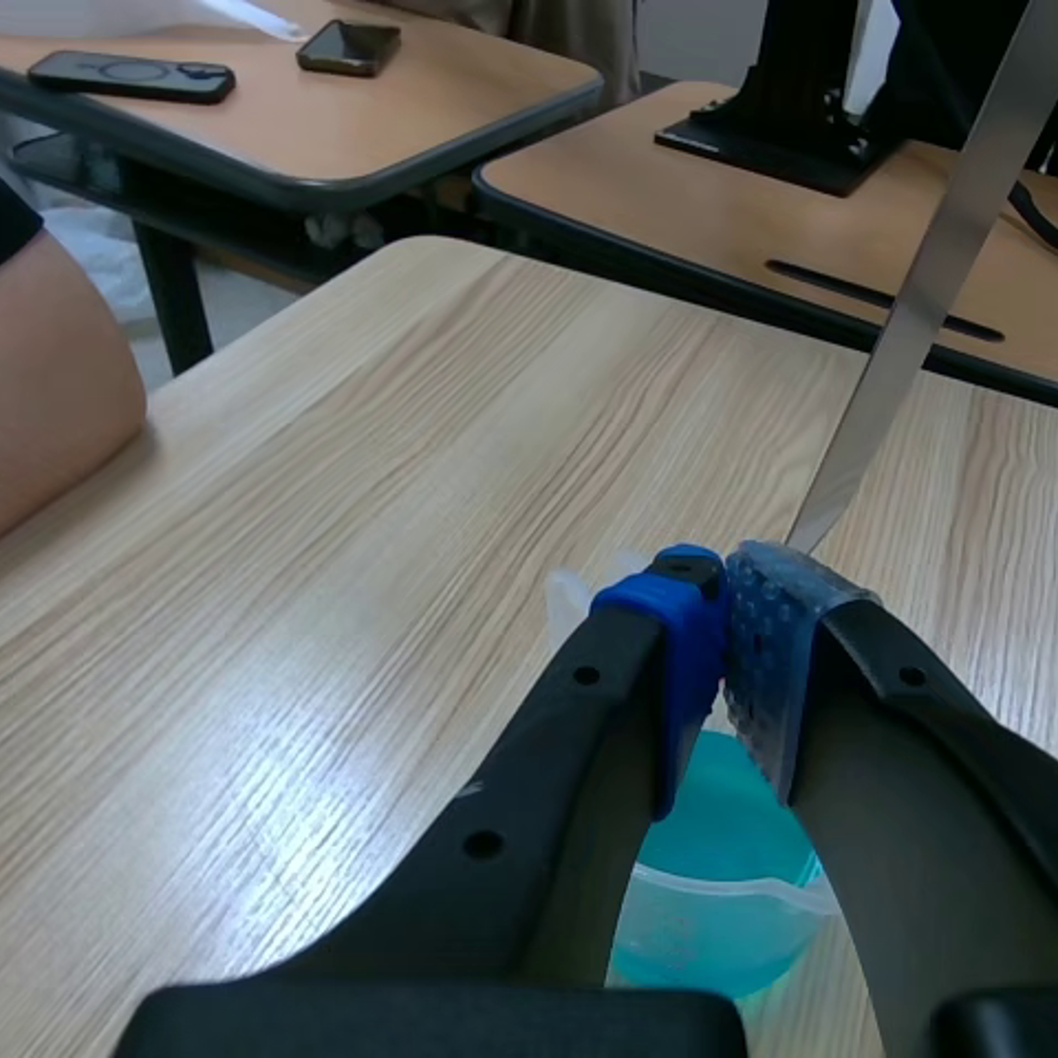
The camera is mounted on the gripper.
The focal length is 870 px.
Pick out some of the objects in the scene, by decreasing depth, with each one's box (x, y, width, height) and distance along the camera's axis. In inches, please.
- black smartphone: [298, 20, 103, 57]; 34.8 in
- black monitor stand: [655, 0, 242, 196]; 32.1 in
- black smartphone: [26, 51, 210, 55]; 29.5 in
- teal plastic cup: [613, 732, 225, 266]; 7.6 in

